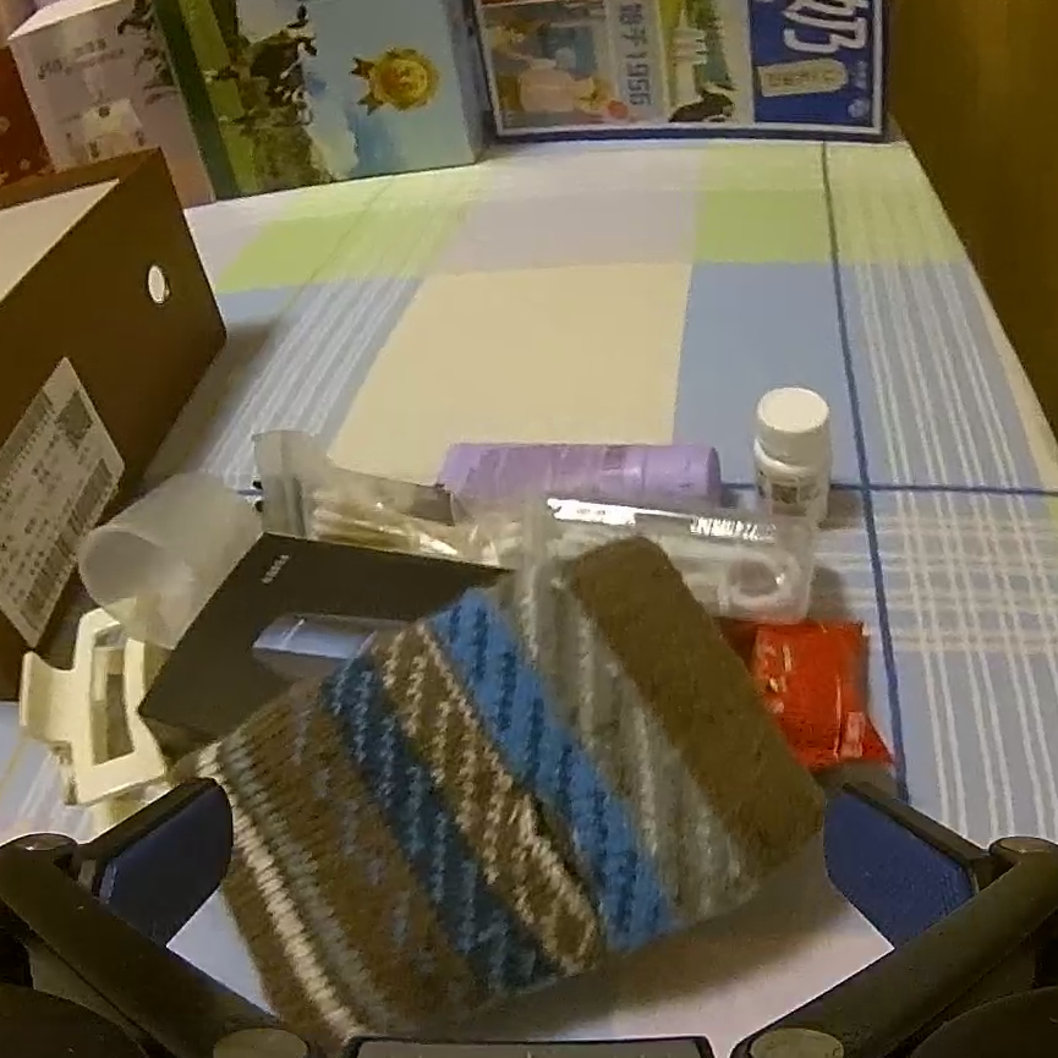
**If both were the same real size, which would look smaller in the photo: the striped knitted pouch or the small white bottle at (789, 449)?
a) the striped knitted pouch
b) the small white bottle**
b)

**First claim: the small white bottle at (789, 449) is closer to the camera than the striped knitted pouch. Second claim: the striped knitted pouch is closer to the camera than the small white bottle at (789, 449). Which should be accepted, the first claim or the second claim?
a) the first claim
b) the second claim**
b)

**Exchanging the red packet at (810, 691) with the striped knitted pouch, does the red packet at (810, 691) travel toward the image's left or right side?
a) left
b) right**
a)

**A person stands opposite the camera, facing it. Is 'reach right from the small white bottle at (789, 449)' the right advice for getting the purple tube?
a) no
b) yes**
b)

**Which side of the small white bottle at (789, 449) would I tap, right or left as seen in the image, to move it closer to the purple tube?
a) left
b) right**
b)

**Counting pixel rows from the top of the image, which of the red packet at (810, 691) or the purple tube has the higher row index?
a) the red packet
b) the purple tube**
a)

